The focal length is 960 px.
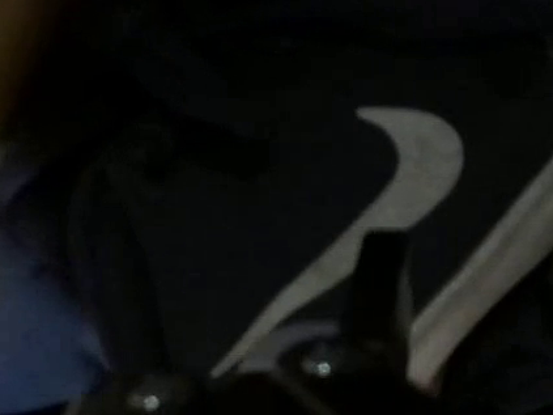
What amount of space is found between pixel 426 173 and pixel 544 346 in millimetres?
50

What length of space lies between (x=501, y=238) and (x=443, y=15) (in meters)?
0.050

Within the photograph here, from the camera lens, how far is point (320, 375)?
4.51 inches

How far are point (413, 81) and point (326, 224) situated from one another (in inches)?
1.38

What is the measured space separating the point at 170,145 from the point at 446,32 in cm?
6.2

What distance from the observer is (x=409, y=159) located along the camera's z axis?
0.655 ft

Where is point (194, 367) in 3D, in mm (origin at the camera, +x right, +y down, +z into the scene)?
(-16, 33, 207)

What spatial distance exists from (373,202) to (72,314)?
0.247ft

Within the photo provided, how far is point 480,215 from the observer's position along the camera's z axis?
20.1cm

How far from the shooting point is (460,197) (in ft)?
0.655

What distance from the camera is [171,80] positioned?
0.680ft

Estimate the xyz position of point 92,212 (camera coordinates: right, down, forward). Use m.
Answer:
(-0.037, 0.001, 0.213)

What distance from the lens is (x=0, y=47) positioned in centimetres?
19.7

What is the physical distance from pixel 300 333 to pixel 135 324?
0.112 feet

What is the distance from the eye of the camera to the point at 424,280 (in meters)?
0.205

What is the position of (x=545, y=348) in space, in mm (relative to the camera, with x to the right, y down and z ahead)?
(60, 32, 211)

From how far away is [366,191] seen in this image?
200 millimetres

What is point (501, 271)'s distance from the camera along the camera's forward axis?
0.209m
